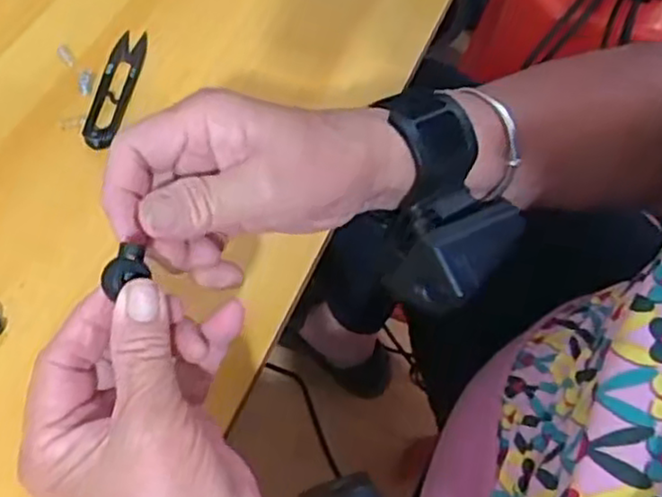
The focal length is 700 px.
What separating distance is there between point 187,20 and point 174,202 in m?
0.253

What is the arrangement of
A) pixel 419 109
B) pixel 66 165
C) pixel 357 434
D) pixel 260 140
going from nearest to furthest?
pixel 260 140 → pixel 419 109 → pixel 66 165 → pixel 357 434

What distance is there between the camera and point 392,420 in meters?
0.813

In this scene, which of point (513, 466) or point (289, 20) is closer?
point (513, 466)

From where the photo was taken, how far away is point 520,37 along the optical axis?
549 millimetres

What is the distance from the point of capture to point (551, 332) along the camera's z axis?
35.8 centimetres

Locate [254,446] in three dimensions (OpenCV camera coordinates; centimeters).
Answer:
(-8.9, 22.8, 79.7)

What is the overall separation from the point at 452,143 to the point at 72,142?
0.230m

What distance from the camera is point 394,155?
0.916 feet

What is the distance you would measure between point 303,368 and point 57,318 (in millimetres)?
493

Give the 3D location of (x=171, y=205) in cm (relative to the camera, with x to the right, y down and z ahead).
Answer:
(-5.9, -1.6, 25.1)

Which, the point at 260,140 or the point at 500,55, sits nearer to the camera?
the point at 260,140

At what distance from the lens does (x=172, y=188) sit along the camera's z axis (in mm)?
254

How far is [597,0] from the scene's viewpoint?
54.6cm

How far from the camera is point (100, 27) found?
449mm

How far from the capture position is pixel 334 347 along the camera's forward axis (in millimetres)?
783

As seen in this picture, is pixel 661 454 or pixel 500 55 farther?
pixel 500 55

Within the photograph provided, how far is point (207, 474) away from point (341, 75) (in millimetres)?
297

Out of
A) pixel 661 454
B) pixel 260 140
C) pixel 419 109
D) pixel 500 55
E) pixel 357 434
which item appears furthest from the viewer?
pixel 357 434

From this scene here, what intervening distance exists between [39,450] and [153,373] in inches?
1.82

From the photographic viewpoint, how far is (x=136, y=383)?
0.226 meters

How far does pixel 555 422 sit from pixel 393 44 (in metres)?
0.272

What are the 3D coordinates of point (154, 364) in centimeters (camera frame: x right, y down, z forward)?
(-6.0, 3.9, 23.1)
